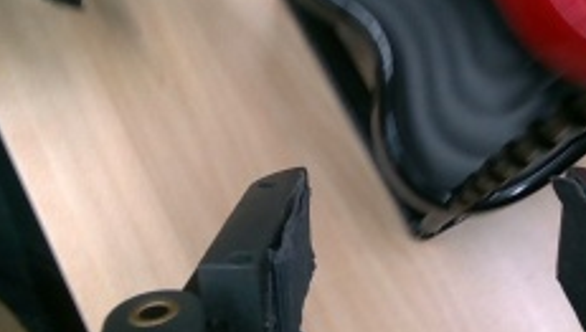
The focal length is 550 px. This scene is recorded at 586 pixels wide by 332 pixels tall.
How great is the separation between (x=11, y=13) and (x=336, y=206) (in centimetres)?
31.1

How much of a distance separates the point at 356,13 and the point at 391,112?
0.074m

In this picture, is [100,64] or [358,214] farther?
[100,64]

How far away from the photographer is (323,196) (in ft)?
1.483

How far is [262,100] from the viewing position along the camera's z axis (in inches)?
18.71

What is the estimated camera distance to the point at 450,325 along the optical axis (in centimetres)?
42.3

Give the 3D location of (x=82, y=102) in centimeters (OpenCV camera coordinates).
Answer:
(-16.4, -5.1, 47.6)

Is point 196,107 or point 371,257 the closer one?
point 371,257

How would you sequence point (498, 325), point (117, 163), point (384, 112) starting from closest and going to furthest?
point (384, 112), point (498, 325), point (117, 163)

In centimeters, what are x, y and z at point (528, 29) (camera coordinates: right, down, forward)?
(7.3, -4.3, 16.3)

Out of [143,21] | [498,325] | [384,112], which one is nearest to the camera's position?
[384,112]

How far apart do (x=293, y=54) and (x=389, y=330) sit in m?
0.246

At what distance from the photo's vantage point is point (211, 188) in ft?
1.490

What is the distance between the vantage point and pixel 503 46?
358mm

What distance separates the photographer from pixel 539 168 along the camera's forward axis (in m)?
0.314

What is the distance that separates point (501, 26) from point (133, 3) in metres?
0.312

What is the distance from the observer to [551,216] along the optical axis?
445 mm

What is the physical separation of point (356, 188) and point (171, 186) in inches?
5.75

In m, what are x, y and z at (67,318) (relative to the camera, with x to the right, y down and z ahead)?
(-0.184, 0.127, 0.498)

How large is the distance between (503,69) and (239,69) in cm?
22.5

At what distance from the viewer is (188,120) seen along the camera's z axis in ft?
1.545

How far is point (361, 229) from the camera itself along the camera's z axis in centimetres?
44.5

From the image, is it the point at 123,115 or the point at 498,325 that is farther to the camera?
the point at 123,115
